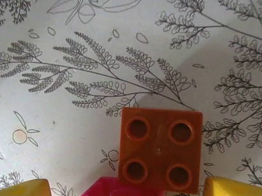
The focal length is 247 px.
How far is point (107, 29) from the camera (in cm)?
12.2
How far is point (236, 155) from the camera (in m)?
0.108
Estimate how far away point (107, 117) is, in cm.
12.0
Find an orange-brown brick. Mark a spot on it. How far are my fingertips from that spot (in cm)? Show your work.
Where the fingertips would meet: at (127, 190), depth: about 9.3 cm
Orange-brown brick: at (161, 148), depth: about 9.3 cm
Ahead = object depth - fingertip depth = 9.3 - 9.3 = 0.0 cm
Right of the fingertips: about 1.3 cm
Down from the fingertips: about -1.6 cm
Straight-line distance = sqrt(ahead^2 + right^2 + down^2) = sqrt(0.0^2 + 1.3^2 + (-1.6)^2) = 2.1 cm
